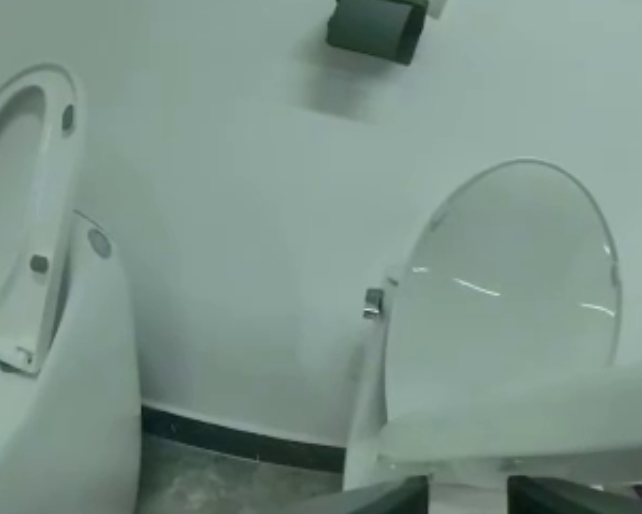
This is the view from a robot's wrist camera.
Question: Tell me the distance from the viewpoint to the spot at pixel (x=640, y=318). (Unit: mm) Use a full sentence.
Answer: Relative to the camera, the spot at pixel (x=640, y=318) sits at a depth of 565 mm.

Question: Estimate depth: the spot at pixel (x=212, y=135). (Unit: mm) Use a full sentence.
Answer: The spot at pixel (x=212, y=135) appears at a camera distance of 755 mm.

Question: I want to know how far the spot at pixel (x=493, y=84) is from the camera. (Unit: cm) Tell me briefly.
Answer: The depth of the spot at pixel (x=493, y=84) is 61.1 cm.

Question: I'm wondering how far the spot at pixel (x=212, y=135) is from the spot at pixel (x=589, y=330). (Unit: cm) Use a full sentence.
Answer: The Euclidean distance from the spot at pixel (x=589, y=330) to the spot at pixel (x=212, y=135) measures 83.2 cm.

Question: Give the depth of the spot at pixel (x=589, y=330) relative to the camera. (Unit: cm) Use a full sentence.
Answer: The camera sees the spot at pixel (x=589, y=330) at a depth of 34.6 cm.

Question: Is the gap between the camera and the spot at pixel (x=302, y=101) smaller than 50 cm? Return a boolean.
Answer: False

